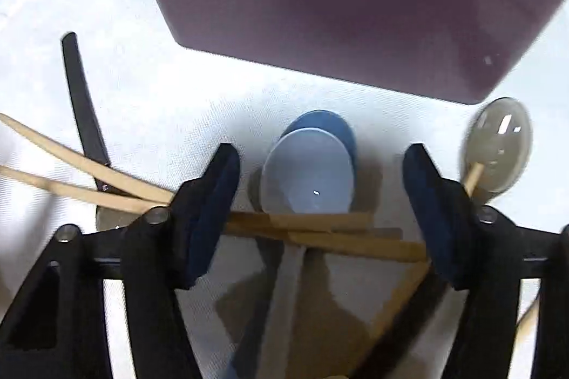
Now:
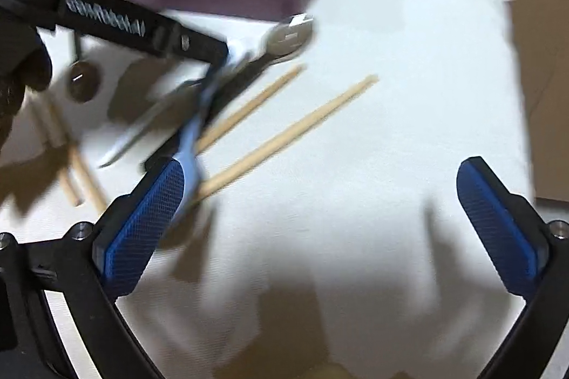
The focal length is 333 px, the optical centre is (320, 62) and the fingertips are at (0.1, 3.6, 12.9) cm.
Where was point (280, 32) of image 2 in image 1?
[489, 143]
